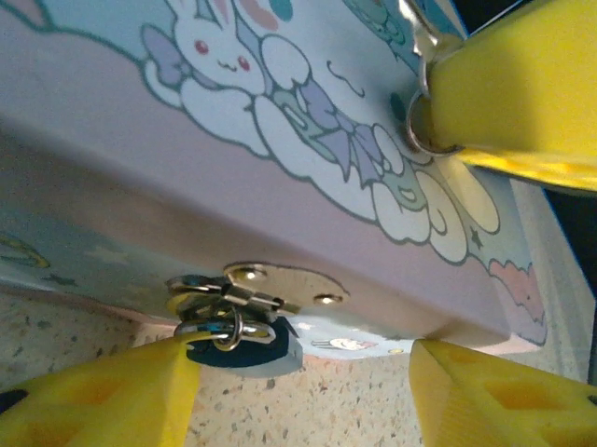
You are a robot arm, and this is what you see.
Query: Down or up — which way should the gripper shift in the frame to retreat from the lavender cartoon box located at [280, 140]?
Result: Down.
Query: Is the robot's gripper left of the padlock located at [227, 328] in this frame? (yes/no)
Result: No.
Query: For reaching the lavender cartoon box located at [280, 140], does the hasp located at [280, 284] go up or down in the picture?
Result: Up.
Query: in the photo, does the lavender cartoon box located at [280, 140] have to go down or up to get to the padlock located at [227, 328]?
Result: Down.
